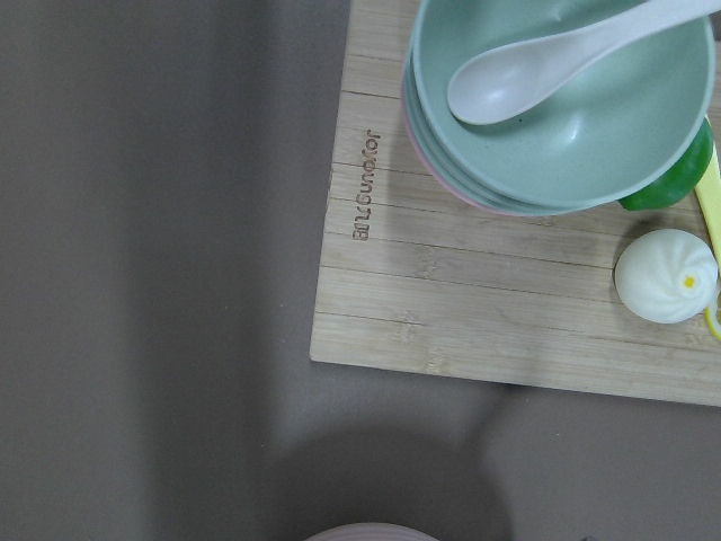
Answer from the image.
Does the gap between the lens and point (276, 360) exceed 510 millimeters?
no
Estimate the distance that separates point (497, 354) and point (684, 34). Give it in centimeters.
approximately 20.7 centimeters
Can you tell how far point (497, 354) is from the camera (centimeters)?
approximately 34.8 centimeters
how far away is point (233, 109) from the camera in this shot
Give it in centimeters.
approximately 34.4 centimeters
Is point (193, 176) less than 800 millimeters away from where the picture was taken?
yes
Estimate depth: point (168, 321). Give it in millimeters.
approximately 356 millimeters
